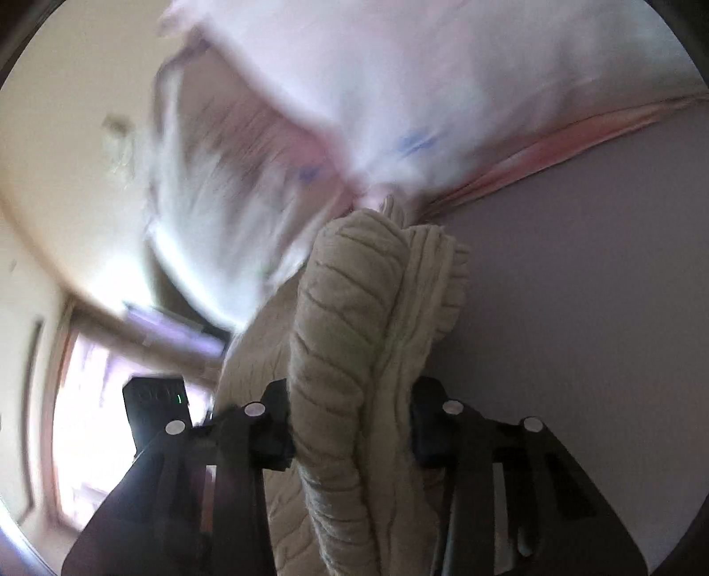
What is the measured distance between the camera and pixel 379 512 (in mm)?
71

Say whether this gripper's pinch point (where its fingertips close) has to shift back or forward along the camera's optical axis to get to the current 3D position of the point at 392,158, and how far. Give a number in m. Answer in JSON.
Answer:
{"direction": "forward", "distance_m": 0.047}

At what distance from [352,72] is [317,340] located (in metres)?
0.142

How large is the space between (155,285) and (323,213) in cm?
97.7

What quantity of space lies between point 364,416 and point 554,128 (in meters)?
0.203

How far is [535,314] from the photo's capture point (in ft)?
0.402

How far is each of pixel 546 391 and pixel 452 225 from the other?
0.470ft

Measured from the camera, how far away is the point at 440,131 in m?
0.142

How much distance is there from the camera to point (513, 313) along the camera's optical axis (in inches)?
5.32

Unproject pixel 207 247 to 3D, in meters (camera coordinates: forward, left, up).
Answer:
(0.318, 0.188, 0.054)

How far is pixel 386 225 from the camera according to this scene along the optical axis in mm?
93

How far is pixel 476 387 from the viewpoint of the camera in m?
0.139

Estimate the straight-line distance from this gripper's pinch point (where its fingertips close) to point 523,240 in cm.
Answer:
12.4

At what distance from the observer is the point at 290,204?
0.858 ft

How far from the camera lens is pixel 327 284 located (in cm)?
8.6

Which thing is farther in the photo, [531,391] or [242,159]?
[242,159]

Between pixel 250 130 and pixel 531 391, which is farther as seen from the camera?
pixel 250 130

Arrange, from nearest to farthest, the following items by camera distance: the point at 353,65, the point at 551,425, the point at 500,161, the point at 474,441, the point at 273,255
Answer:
the point at 474,441
the point at 551,425
the point at 353,65
the point at 500,161
the point at 273,255

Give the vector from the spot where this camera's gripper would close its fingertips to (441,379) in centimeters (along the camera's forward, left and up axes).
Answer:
(3.2, -5.6, -2.2)

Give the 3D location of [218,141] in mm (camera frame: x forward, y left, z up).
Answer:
(218, 132, 146)

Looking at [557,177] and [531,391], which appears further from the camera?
[557,177]

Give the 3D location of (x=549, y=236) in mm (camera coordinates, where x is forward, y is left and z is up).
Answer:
(128, -115, 31)

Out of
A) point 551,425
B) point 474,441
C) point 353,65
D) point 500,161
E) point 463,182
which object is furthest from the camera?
point 463,182

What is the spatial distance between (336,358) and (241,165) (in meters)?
0.234

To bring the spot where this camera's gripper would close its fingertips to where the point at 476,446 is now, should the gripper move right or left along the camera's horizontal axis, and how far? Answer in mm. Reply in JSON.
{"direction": "right", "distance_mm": 34}

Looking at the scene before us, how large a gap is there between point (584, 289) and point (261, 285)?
345mm

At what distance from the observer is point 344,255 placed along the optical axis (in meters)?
0.087
